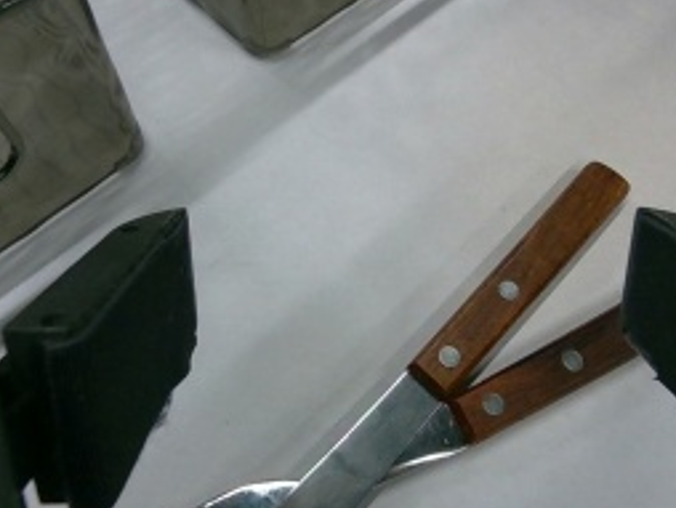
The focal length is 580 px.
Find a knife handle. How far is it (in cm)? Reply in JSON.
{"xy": [480, 325], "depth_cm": 16.3}
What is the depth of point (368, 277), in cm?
17.9
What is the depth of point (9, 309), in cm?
16.6
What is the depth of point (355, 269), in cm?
18.0
